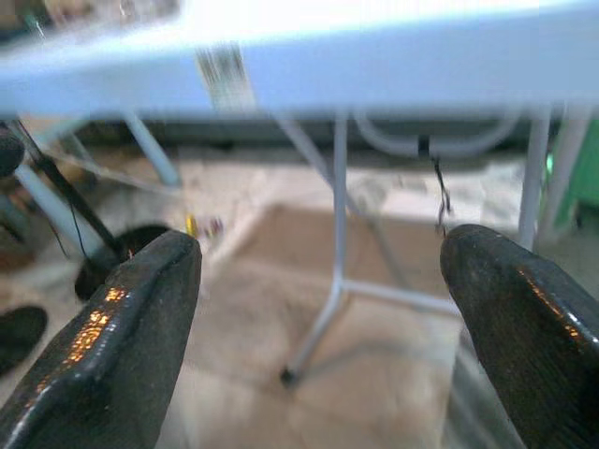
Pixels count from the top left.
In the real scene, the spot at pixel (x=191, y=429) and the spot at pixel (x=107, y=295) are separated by 92.4cm, point to point.
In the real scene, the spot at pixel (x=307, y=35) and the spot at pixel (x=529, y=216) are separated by 61.2cm, point to point.
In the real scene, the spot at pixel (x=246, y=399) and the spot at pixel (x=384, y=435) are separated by 31.1cm, point to point.
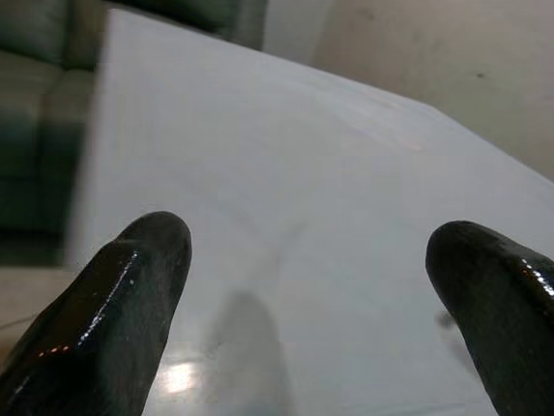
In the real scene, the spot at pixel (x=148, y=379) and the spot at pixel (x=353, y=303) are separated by 13.1cm, point to point.
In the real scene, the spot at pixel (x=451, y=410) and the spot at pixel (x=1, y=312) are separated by 100.1cm, point to point.
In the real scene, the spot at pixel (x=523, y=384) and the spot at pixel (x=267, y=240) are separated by 15.4cm, point to point.
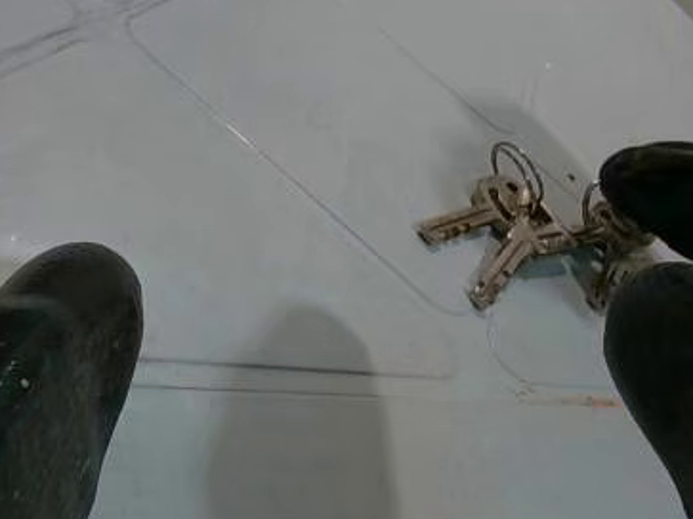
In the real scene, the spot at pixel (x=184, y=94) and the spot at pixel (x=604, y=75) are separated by 29.3cm, point to point.
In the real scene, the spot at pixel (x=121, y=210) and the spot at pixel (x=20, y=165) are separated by 1.9cm, point to point.
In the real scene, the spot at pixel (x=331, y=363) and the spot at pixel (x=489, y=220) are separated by 8.5cm, point to point.
